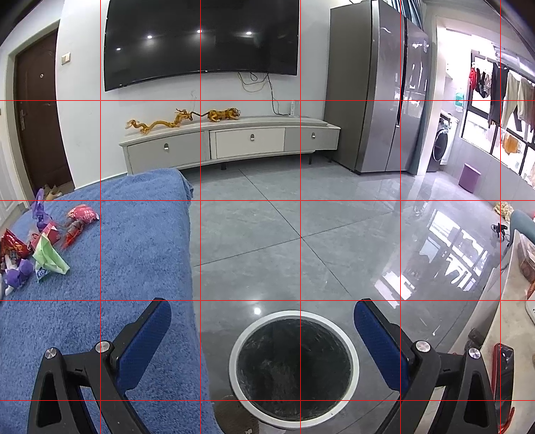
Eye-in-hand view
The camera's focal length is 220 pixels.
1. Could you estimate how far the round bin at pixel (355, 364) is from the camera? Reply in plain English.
Looking through the camera, the round bin at pixel (355, 364) is about 32.4 centimetres away.
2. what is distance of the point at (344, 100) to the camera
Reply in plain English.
The distance between the lens and the point at (344, 100) is 173.1 centimetres.
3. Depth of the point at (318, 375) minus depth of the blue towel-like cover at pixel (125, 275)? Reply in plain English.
The camera's distance to the point at (318, 375) is greater than its distance to the blue towel-like cover at pixel (125, 275) by 19.0 centimetres.
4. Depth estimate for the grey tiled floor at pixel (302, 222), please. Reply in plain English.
Measured from the camera, the grey tiled floor at pixel (302, 222) is 118.7 centimetres away.
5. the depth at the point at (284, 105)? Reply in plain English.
By my estimate, the point at (284, 105) is 184.4 centimetres from the camera.
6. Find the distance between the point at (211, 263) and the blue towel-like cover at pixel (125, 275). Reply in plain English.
From the point at (211, 263) to the blue towel-like cover at pixel (125, 275) it is 67.5 centimetres.
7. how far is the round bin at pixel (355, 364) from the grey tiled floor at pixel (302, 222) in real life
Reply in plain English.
The straight-line distance between the grey tiled floor at pixel (302, 222) and the round bin at pixel (355, 364) is 89.8 centimetres.
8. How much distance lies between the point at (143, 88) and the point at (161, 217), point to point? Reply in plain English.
The point at (143, 88) and the point at (161, 217) sit about 154.8 centimetres from each other.
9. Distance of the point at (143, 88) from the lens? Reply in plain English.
By my estimate, the point at (143, 88) is 125.3 centimetres from the camera.
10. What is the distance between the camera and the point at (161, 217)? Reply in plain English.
By my estimate, the point at (161, 217) is 34.1 centimetres from the camera.
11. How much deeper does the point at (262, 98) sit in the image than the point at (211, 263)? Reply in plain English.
Measured from the camera, the point at (262, 98) sits behind the point at (211, 263) by 82.5 centimetres.
